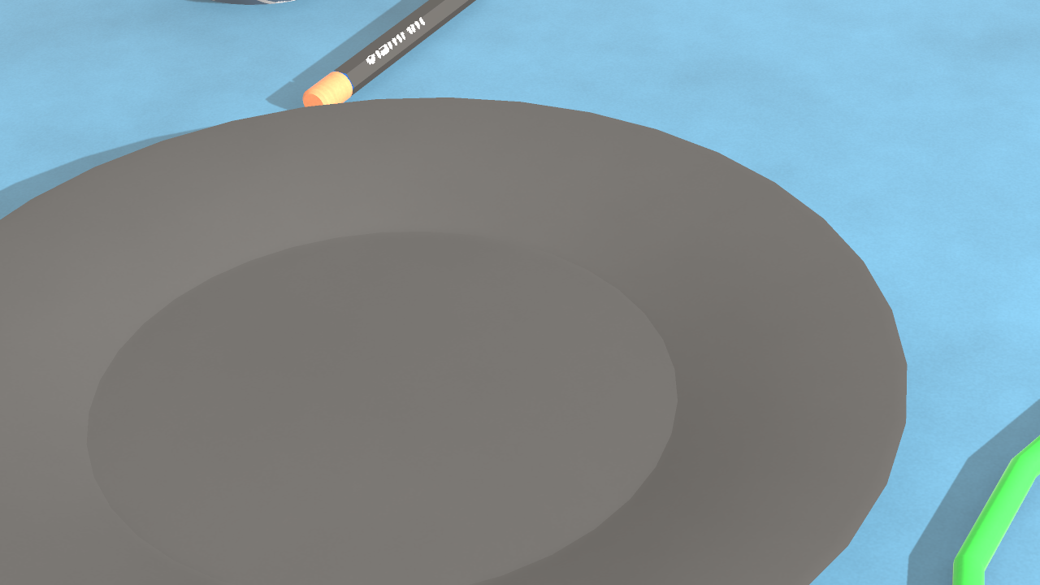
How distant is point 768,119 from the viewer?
51.6 centimetres

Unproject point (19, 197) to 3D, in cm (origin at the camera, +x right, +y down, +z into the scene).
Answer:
(-14.2, -2.7, 49.4)

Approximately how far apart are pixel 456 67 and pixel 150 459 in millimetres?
202

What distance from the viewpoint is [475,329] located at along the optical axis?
0.427 m

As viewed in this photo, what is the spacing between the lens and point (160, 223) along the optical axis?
0.460 m

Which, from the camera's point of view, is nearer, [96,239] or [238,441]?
[238,441]

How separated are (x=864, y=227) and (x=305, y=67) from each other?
0.190 metres

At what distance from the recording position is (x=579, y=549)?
36.0 cm

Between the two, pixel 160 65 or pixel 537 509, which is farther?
pixel 160 65

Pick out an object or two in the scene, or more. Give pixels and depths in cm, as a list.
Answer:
- plate (435,360): 41.7 cm

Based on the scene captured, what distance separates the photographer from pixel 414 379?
16.21 inches

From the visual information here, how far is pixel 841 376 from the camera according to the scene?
0.390 metres

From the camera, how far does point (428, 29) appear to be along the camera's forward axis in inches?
22.08

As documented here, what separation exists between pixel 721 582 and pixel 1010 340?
4.90 inches

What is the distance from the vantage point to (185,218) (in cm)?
46.2

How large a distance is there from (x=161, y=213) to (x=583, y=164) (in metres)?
0.114

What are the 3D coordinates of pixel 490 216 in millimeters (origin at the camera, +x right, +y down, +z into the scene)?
(-8, -20, 465)

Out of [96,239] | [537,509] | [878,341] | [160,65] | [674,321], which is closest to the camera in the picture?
[537,509]
